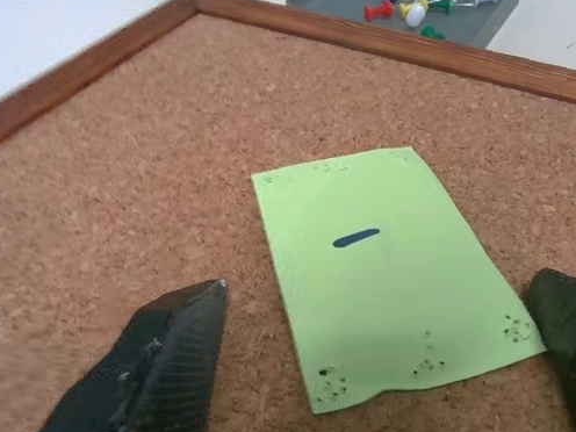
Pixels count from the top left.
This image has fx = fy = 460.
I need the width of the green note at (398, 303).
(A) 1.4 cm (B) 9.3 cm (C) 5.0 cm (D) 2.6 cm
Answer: (C) 5.0 cm
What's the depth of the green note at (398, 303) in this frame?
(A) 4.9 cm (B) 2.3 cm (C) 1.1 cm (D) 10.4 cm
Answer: (D) 10.4 cm
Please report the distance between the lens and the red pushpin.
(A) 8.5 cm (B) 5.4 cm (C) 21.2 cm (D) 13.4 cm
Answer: (C) 21.2 cm
